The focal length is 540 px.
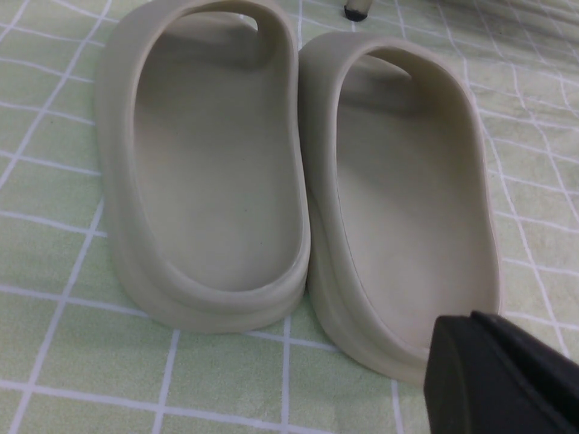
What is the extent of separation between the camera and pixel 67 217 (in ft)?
0.820

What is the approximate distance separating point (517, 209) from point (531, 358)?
274mm

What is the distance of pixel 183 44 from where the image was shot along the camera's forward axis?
33.8cm

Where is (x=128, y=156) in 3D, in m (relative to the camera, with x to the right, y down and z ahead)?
(-0.069, -0.026, 0.231)

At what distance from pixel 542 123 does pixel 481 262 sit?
0.753 feet

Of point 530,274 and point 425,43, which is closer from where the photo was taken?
point 530,274

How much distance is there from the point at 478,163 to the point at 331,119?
81 millimetres

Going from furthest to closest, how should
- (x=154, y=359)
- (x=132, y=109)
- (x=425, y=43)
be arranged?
(x=425, y=43)
(x=132, y=109)
(x=154, y=359)

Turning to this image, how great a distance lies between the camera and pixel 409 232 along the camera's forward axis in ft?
0.919

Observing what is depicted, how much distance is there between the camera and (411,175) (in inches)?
12.17

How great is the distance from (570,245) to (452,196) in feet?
0.326

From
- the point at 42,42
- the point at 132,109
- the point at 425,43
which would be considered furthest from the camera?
the point at 425,43

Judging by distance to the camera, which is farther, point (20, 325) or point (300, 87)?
point (300, 87)

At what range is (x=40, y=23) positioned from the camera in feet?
1.165

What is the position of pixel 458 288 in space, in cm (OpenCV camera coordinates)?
(7.8, 3.3, 25.8)

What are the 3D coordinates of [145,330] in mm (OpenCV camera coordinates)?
(-59, 47, 221)

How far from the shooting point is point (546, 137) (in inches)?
16.88

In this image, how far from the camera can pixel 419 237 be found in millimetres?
280

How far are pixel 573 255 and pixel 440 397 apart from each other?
0.267 meters

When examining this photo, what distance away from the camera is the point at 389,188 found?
0.300m

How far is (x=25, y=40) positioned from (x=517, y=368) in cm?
34.6

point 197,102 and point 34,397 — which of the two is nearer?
point 34,397

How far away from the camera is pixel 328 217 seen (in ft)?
0.817
